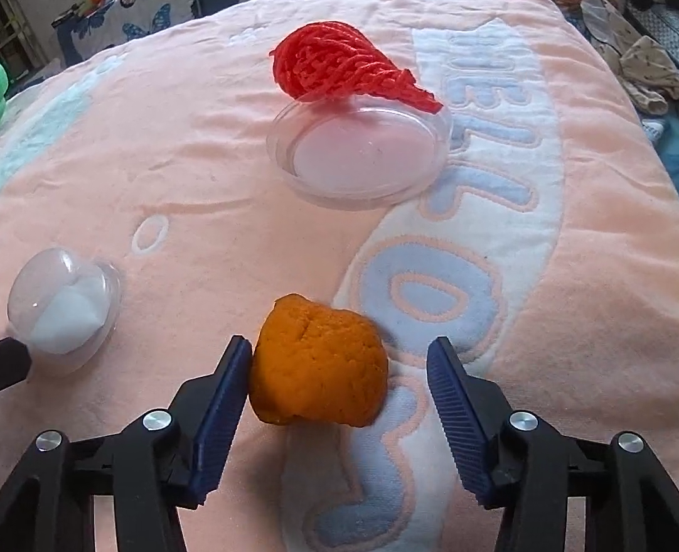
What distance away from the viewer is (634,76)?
608 mm

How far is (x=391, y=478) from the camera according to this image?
11.0 cm

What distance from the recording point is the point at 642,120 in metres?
0.56

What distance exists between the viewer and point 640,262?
126 mm

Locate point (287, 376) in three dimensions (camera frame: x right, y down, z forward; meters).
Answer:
(-0.015, 0.029, 0.110)

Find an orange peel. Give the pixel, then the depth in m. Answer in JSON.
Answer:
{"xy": [318, 369], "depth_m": 0.110}

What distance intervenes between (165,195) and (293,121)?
0.09 metres

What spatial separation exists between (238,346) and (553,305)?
112mm

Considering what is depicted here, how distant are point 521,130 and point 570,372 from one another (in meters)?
0.14

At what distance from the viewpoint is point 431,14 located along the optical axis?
0.30 metres

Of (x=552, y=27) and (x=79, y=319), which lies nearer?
(x=79, y=319)

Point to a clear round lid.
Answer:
(362, 149)

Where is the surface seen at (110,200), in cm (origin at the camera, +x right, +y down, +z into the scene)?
(-15.0, -4.7, 21.8)

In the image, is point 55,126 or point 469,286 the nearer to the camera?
point 469,286

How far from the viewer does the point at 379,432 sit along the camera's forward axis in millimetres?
120

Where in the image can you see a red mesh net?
(337,58)

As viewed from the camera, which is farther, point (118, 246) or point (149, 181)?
point (149, 181)

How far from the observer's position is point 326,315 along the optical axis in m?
0.12

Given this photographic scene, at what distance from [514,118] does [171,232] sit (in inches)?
7.89

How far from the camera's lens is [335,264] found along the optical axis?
0.16 metres
